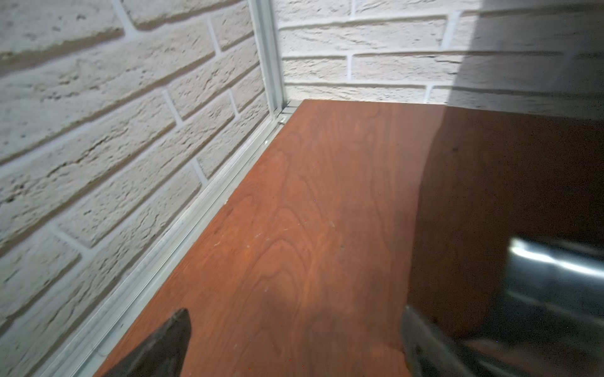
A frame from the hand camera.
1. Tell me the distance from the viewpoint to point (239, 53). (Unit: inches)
14 in from the camera.
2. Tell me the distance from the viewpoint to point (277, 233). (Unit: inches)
9 in from the camera.
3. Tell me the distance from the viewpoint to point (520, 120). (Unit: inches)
12 in from the camera.
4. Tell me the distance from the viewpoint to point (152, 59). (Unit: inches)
9 in from the camera.
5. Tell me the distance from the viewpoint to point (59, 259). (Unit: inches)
7 in from the camera.
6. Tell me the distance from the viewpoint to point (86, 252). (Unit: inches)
8 in from the camera.
